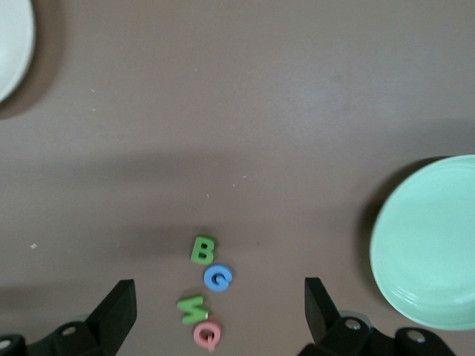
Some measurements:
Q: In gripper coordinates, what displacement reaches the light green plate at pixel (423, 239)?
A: right by 0.227 m, down by 0.030 m, forward by 0.163 m
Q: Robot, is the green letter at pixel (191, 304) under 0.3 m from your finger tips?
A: yes
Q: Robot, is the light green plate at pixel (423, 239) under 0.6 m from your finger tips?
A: yes
